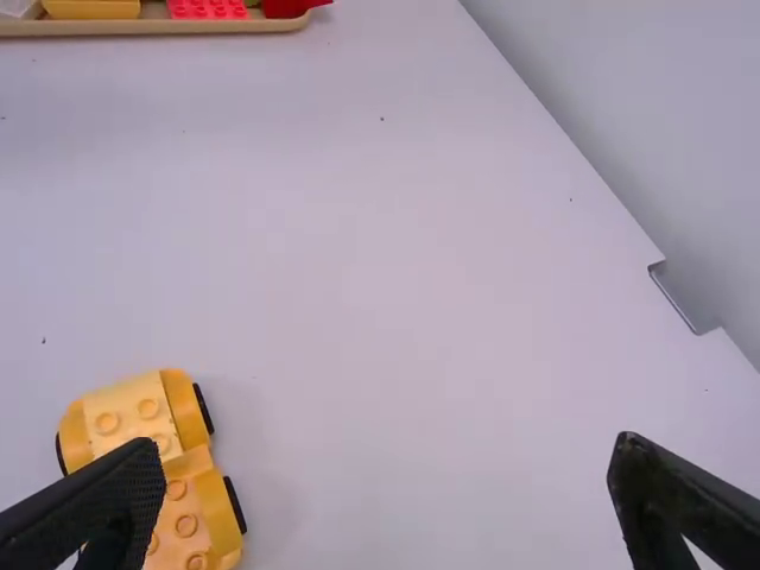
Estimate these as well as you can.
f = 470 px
The toy vehicle at (184,487) lies ahead of the gripper tips, along the gripper axis, by 7.1 cm.
